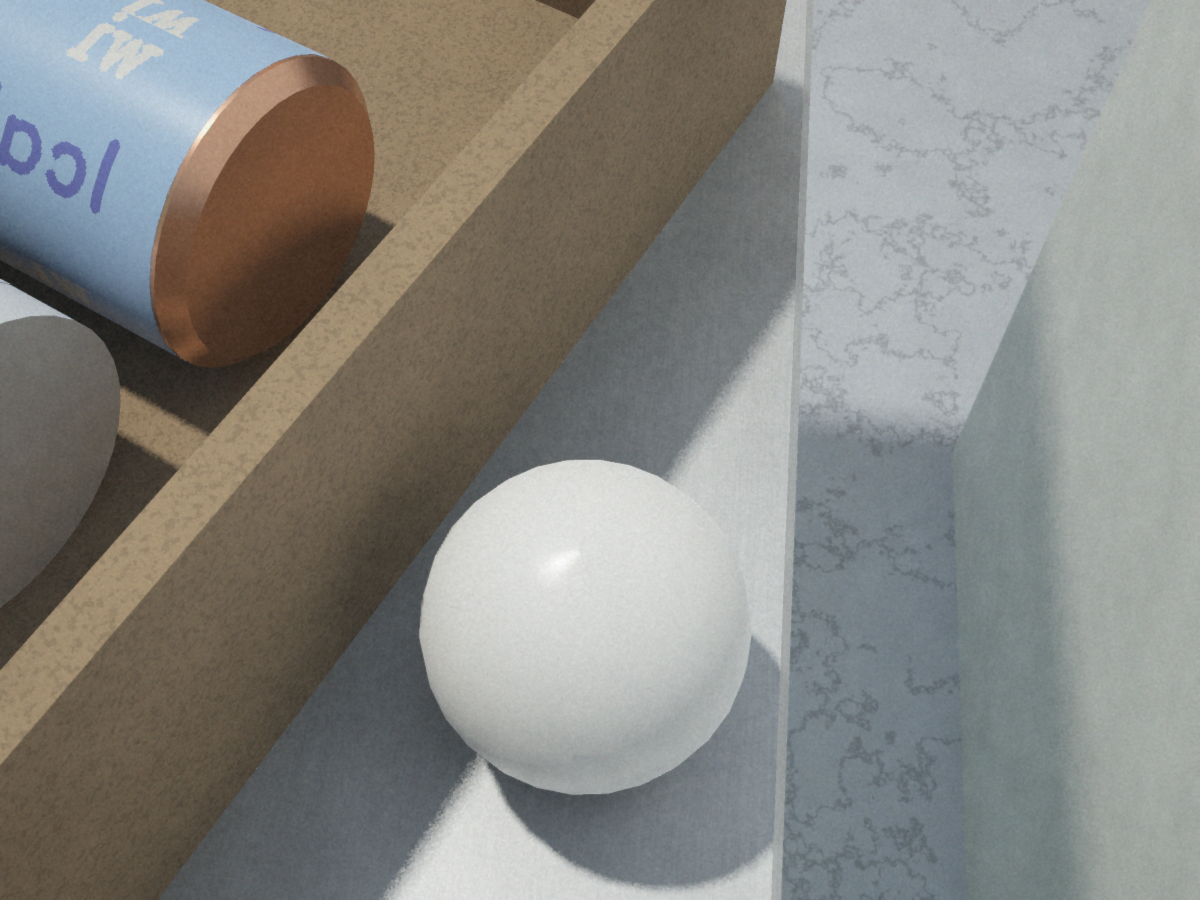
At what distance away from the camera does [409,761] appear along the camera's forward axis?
0.847 feet

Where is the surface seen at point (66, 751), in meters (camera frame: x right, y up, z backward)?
(-0.073, -0.041, -0.193)

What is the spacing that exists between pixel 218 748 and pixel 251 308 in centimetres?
9.0

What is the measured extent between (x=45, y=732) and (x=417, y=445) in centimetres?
8.8

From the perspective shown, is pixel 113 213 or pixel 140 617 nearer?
pixel 140 617

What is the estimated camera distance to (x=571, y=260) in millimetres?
282

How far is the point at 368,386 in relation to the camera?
225mm

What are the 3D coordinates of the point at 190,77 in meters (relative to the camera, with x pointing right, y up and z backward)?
(-0.074, 0.067, -0.253)

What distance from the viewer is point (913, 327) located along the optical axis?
137.4 centimetres

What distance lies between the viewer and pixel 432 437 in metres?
0.26

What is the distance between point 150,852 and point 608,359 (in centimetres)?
13.7

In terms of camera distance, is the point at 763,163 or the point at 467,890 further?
the point at 763,163

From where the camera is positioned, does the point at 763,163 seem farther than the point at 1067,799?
No

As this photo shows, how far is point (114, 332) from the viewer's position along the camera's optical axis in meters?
0.30

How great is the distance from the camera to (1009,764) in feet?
3.29

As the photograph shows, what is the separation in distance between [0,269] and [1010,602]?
86.5cm

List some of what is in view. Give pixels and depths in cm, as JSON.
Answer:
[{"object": "ball", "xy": [585, 627], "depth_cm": 21.4}]

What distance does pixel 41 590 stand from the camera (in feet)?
0.89
